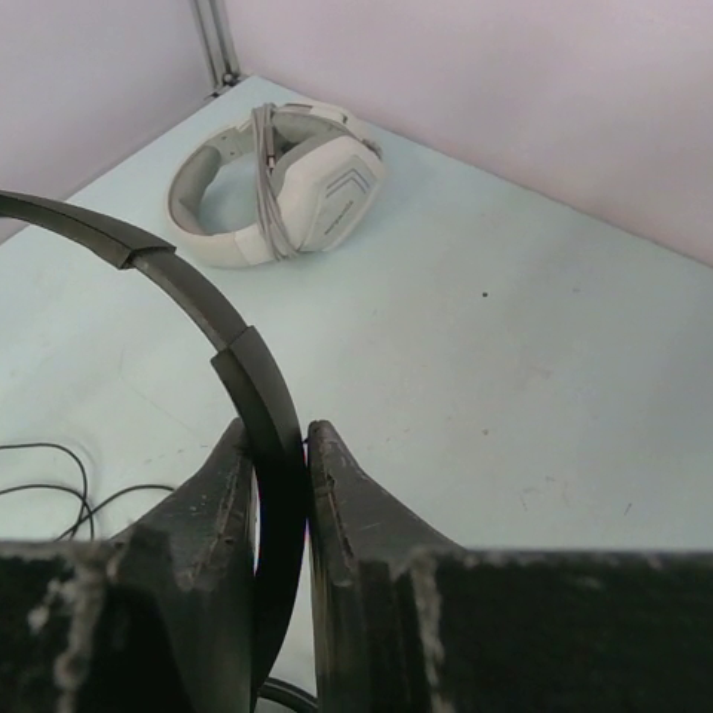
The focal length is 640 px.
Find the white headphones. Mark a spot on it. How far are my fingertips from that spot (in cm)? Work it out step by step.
Where the fingertips would meet: at (281, 434), depth ≈ 14.9 cm
White headphones: at (320, 167), depth ≈ 54.3 cm
Ahead = object depth - fingertip depth = 54.3 - 14.9 = 39.4 cm
Right of the fingertips ≈ 3.1 cm
Down from the fingertips ≈ -17.9 cm
Distance = sqrt(ahead^2 + right^2 + down^2) = sqrt(39.4^2 + 3.1^2 + (-17.9)^2) = 43.4 cm
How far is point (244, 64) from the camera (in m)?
0.83
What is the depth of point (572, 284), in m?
0.54
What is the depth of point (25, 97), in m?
0.71
